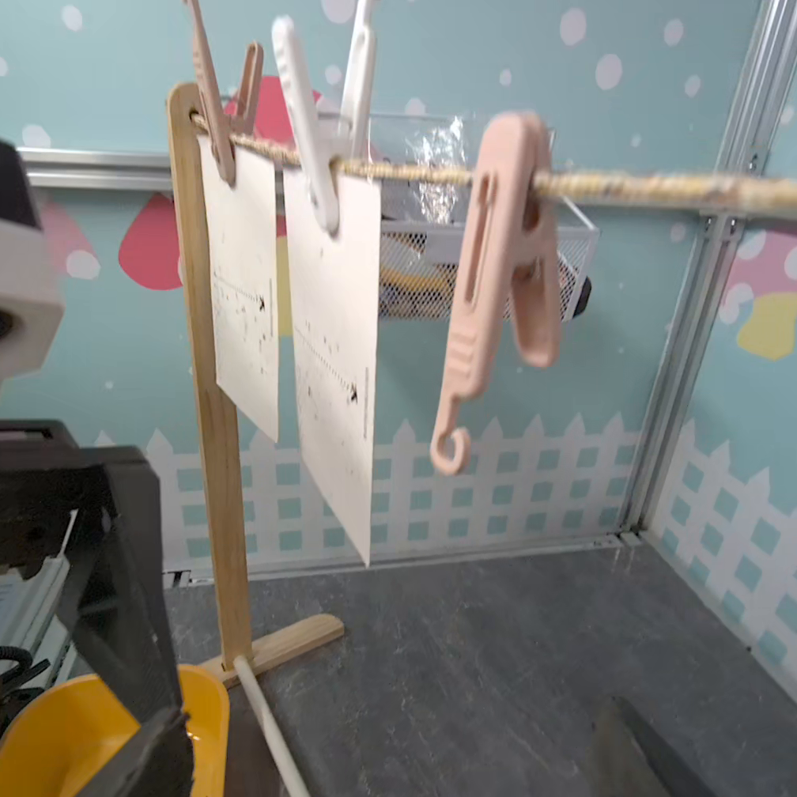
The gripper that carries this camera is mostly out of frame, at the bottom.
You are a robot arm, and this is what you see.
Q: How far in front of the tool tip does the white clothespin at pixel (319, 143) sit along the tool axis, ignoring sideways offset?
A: Something like 14.0 cm.
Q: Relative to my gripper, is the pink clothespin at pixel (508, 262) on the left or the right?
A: Right, no doubt.
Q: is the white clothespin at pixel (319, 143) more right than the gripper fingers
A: No
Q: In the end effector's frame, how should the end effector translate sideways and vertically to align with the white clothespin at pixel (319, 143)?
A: It's 2.3 cm left and 9.3 cm up in the gripper's frame.
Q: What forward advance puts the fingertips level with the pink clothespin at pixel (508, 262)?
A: 6.5 cm forward.
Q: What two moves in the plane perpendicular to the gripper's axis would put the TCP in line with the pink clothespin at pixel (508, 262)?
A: Aligning the claw with the pink clothespin at pixel (508, 262) in the gripper frame takes 2.8 cm right and 6.9 cm up.
